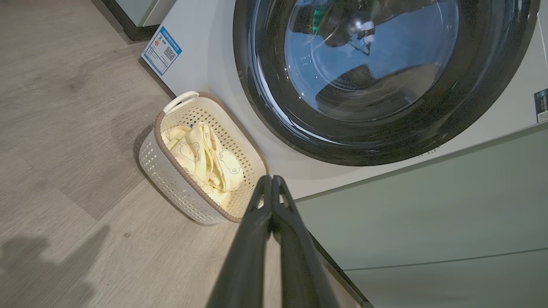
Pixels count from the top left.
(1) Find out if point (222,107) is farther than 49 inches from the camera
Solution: no
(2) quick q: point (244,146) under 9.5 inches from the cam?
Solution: no
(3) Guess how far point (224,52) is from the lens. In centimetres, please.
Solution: ~47.5 centimetres
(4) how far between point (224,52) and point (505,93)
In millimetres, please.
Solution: ~549 millimetres
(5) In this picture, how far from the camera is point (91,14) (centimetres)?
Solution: ~52.8 centimetres
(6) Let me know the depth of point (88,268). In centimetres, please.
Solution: ~34.7 centimetres
